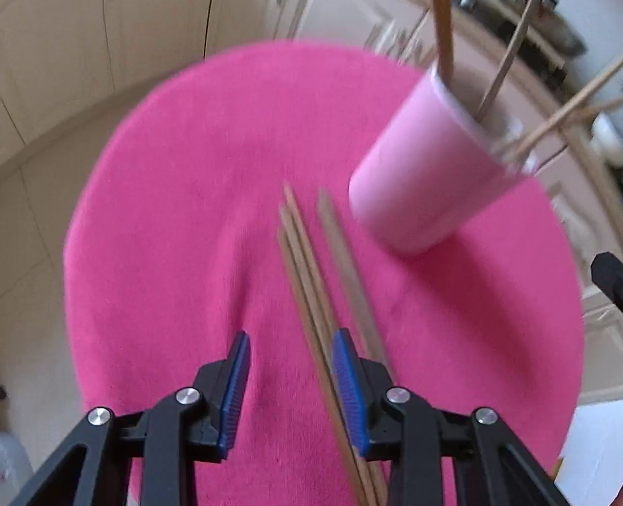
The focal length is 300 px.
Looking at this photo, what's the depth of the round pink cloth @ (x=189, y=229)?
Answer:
0.165m
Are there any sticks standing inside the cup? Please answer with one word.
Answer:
Yes
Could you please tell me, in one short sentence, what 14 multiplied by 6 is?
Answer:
14 multiplied by 6 is 84.
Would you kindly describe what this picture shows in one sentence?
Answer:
A robot gripper with blue-padded fingers is above a round surface covered in pink cloth, with thin wooden sticks lying on it and a pink cup holding more sticks.
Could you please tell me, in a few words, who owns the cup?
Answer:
The photo can't show that.
